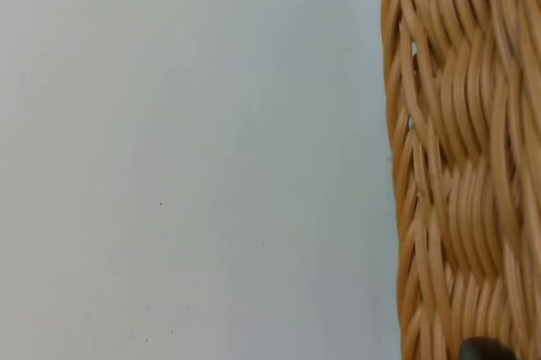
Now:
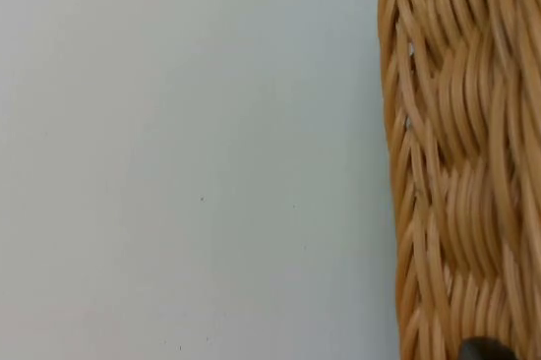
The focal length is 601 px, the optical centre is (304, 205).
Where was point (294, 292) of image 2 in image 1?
[276, 286]
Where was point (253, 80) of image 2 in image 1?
[228, 92]
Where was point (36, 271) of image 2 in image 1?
[34, 275]
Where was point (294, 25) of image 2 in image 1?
[265, 39]
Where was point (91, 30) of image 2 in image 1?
[75, 55]
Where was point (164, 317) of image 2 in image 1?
[154, 312]
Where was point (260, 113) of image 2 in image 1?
[236, 122]
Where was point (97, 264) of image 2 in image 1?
[89, 266]
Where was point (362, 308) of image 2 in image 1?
[343, 298]
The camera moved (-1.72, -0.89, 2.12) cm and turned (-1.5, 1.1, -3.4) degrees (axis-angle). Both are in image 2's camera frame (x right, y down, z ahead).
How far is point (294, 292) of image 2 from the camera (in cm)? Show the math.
In image 1: (276, 286)
Lens distortion: small
With the camera's turn undone = (276, 286) rotated by (1.5, -1.1, 3.4) degrees = (260, 268)
Disparity in x = 260 - 294 = -34 px
Pixels from centre = 260 - 304 = -44 px
Depth = (focal length · move right - pixels from centre · move ahead) / disparity = (601 · (-1.72) - (-44) · 2.12) / (-34) = (-1033.72 - (-93.28)) / (-34) = -940.44 / (-34) = 27.7 cm
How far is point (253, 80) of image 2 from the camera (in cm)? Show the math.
In image 1: (228, 92)
Lens distortion: small
With the camera's turn undone = (228, 92) rotated by (1.5, -1.1, 3.4) degrees = (223, 71)
Disparity in x = 223 - 253 = -30 px
Pixels from centre = 223 - 304 = -81 px
Depth = (focal length · move right - pixels from centre · move ahead) / disparity = (601 · (-1.72) - (-81) · 2.12) / (-30) = (-1033.72 - (-171.72)) / (-30) = -862 / (-30) = 28.7 cm
